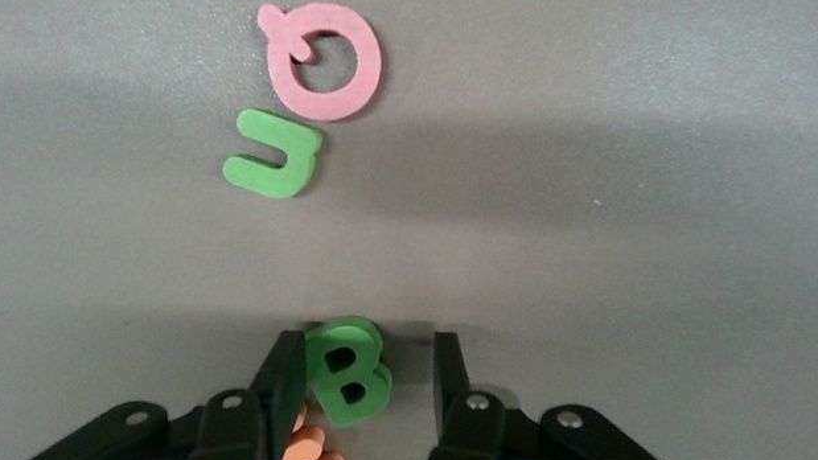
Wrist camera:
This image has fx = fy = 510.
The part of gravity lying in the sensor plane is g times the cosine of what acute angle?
76 deg

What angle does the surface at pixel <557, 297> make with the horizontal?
0 deg

